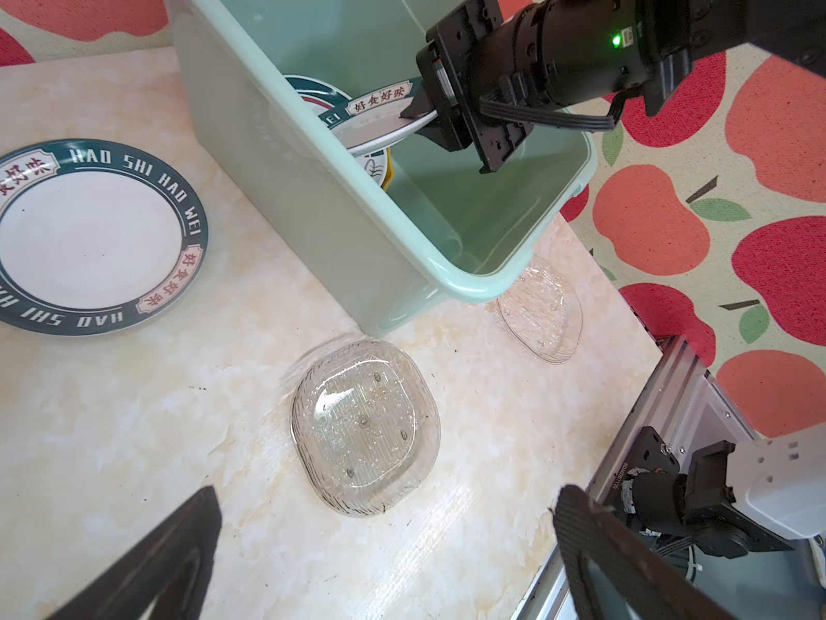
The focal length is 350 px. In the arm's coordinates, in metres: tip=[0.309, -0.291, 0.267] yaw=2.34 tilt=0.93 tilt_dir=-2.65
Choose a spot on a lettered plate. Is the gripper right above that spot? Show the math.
Lettered plate: pixel (75, 235)
Spot straight below the gripper: (287, 480)
Offset right in the picture ≈ -0.208 m
Offset up in the picture ≈ 0.190 m
Picture right, in the arm's axes = (cos(yaw), sin(yaw)) = (cos(2.34), sin(2.34)) = (-0.696, 0.718)
Picture up, in the arm's axes = (-sin(yaw), cos(yaw)) = (-0.718, -0.696)
Move = offset right × picture right + offset up × picture up = -0.208 × (-0.696, 0.718) + 0.190 × (-0.718, -0.696) = (0.008, -0.282) m
Goal = tip + move = (0.309, -0.291) + (0.008, -0.282) = (0.317, -0.573) m
Distance to move = √(0.008² + (-0.282)²) = 0.282 m
Lined up (within 0.02 m)? 0.282 ≥ 0.02, so no
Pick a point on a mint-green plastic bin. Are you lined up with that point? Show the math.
Mint-green plastic bin: pixel (240, 50)
Spot straight below the gripper: (287, 480)
Offset right in the picture ≈ -0.073 m
Offset up in the picture ≈ 0.231 m
Picture right, in the arm's axes = (cos(yaw), sin(yaw)) = (cos(2.34), sin(2.34)) = (-0.696, 0.718)
Picture up, in the arm's axes = (-sin(yaw), cos(yaw)) = (-0.718, -0.696)
Move = offset right × picture right + offset up × picture up = -0.073 × (-0.696, 0.718) + 0.231 × (-0.718, -0.696) = (-0.115, -0.213) m
Goal = tip + move = (0.309, -0.291) + (-0.115, -0.213) = (0.194, -0.504) m
Distance to move = √((-0.115)² + (-0.213)²) = 0.242 m
Lined up (within 0.02 m)? 0.242 ≥ 0.02, so no
